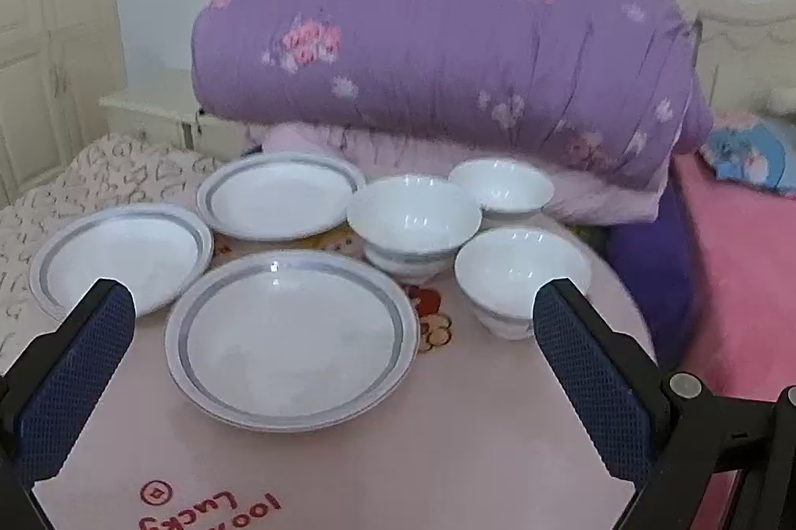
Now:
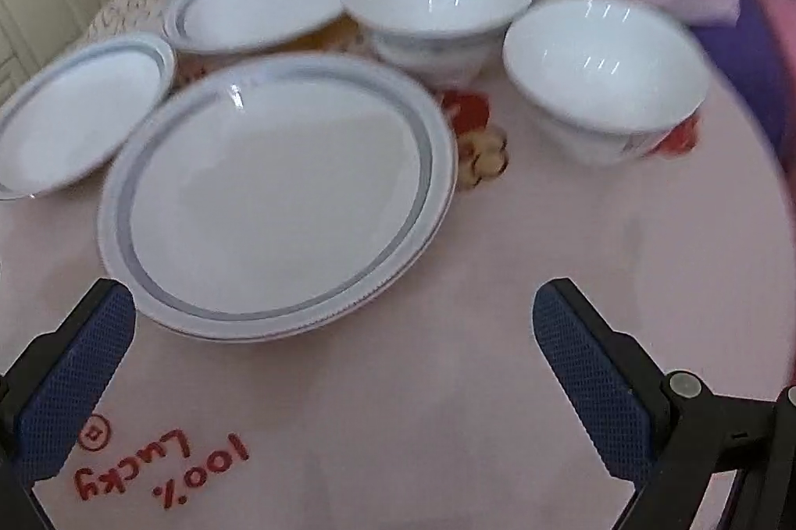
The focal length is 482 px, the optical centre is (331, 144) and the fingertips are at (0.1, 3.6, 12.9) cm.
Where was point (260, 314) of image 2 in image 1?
[288, 416]
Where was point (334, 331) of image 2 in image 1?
[333, 433]
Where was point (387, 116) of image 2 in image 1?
[371, 302]
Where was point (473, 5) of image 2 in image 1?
[437, 228]
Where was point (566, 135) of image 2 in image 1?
[493, 321]
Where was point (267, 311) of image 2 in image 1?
[291, 415]
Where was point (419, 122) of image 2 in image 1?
[395, 307]
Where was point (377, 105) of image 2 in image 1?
[365, 294]
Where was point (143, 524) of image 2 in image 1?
out of view
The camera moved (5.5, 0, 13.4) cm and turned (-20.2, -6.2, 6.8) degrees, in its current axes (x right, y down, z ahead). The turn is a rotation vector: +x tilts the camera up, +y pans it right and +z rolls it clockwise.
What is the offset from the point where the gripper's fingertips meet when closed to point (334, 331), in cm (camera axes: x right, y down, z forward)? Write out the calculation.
Same point in image 1: (333, 433)
Lens distortion: too large to triangulate
Estimated depth: about 21.3 cm
Right of the camera: about 0.2 cm
Down from the camera: about 8.7 cm
Offset = (right, down, depth) - fingertips = (0.2, 8.7, 21.3) - (0.1, 3.6, 12.9) = (0.1, 5.1, 8.4) cm
Between the fingers? no
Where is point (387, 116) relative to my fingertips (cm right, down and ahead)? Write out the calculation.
Same point in image 1: (371, 302)
Lens distortion: too large to triangulate
Estimated depth: about 28.9 cm
Right of the camera = (x - centre x) * depth / focal length = (387 - 331) * 28.9 / 482 = 3.4 cm
Down from the camera = (y - centre y) * depth / focal length = (116 - 144) * 28.9 / 482 = -1.7 cm
Offset = (right, down, depth) - fingertips = (3.4, -1.7, 28.9) - (0.1, 3.6, 12.9) = (3.3, -5.3, 16.0) cm
Between the fingers? no
